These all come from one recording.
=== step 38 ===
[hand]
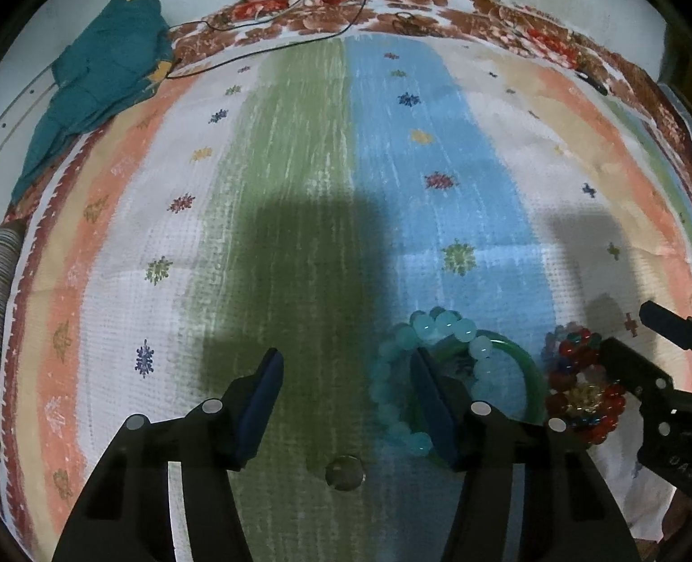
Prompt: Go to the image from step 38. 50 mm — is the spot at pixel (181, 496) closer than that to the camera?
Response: no

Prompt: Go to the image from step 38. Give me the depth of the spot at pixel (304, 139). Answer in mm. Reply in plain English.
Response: From where the picture was taken, the spot at pixel (304, 139) is about 196 mm away.

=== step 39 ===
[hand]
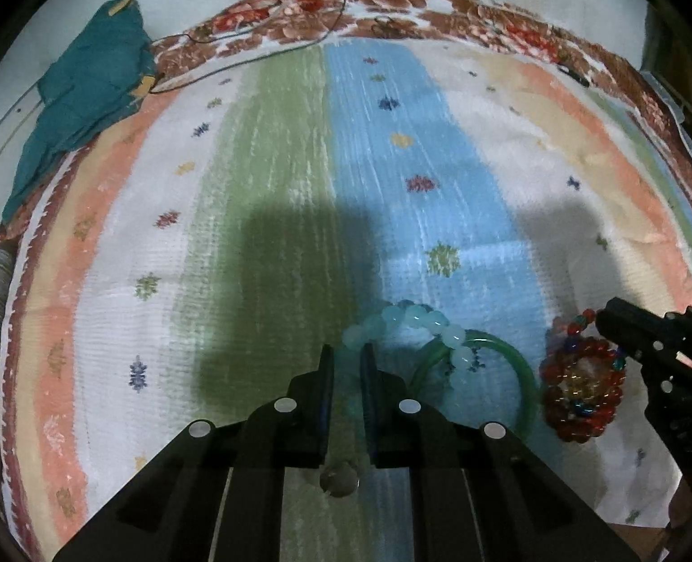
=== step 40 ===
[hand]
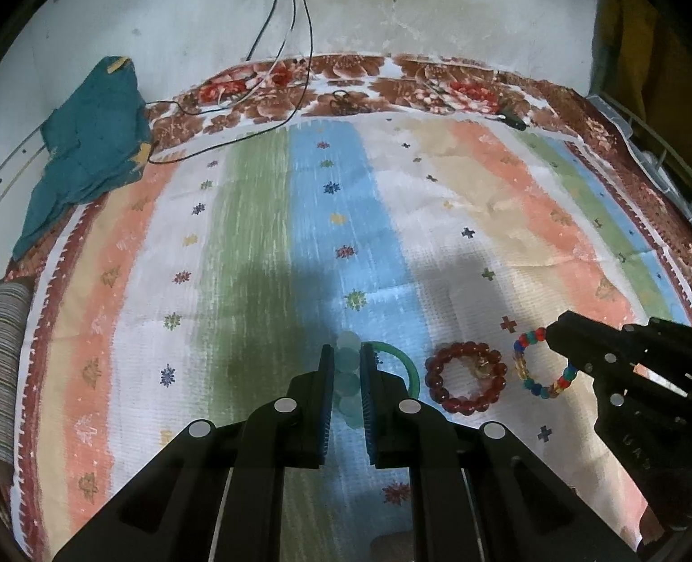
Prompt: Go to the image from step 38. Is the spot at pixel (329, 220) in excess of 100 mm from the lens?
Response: yes

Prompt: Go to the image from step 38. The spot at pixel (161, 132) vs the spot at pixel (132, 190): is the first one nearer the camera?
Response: no

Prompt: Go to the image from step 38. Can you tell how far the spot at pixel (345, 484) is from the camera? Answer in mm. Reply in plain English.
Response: Measured from the camera, the spot at pixel (345, 484) is 104 mm away.

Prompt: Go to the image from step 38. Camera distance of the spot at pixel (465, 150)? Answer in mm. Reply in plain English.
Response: The spot at pixel (465, 150) has a depth from the camera of 184 mm.

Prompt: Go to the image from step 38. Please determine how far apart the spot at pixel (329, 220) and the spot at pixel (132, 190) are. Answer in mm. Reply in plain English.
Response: The 3D distance between the spot at pixel (329, 220) and the spot at pixel (132, 190) comes to 199 mm.

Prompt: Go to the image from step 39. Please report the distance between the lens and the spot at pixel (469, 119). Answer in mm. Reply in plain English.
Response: Seen from the camera, the spot at pixel (469, 119) lies at a depth of 209 mm.

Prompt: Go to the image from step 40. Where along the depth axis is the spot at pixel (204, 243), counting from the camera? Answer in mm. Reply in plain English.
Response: The estimated depth of the spot at pixel (204, 243) from the camera is 303 mm.

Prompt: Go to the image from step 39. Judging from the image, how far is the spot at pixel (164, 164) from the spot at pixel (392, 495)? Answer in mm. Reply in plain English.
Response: The 3D distance between the spot at pixel (164, 164) and the spot at pixel (392, 495) comes to 310 mm.

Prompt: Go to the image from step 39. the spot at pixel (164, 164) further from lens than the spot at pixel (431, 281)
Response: yes

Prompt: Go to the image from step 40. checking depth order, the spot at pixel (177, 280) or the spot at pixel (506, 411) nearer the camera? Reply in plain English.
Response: The nearer to the camera, of the spot at pixel (177, 280) and the spot at pixel (506, 411), is the spot at pixel (506, 411).

